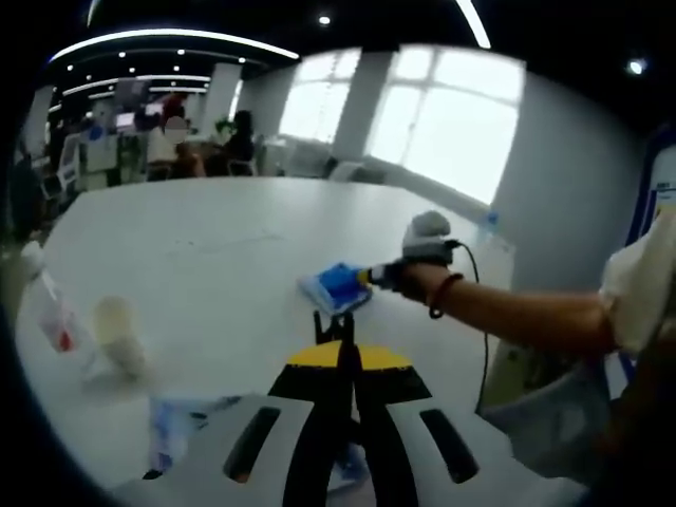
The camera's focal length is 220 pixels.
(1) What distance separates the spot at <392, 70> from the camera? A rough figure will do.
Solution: 230 cm
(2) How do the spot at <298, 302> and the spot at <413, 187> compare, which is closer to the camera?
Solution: The spot at <298, 302>
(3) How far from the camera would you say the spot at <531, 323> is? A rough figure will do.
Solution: 19 cm
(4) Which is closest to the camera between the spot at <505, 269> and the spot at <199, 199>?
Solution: The spot at <199, 199>
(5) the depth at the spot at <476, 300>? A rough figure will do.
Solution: 24 cm
